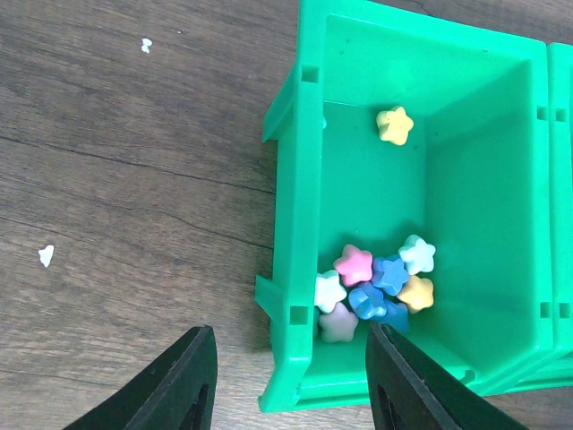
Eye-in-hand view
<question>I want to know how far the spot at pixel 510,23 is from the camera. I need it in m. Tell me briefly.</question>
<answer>The spot at pixel 510,23 appears at a camera distance of 0.26 m.</answer>
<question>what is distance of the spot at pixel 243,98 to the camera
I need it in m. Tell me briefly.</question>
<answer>From where the picture was taken, the spot at pixel 243,98 is about 0.20 m away.</answer>
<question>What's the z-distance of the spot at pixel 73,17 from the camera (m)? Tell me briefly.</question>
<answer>The spot at pixel 73,17 has a depth from the camera of 0.18 m.</answer>
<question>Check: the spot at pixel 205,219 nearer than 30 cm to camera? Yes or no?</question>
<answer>Yes</answer>
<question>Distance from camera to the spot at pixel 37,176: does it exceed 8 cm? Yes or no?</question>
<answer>Yes</answer>
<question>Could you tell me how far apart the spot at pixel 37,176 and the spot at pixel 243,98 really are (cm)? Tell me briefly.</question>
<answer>Straight-line distance, the spot at pixel 37,176 to the spot at pixel 243,98: 12 cm.</answer>
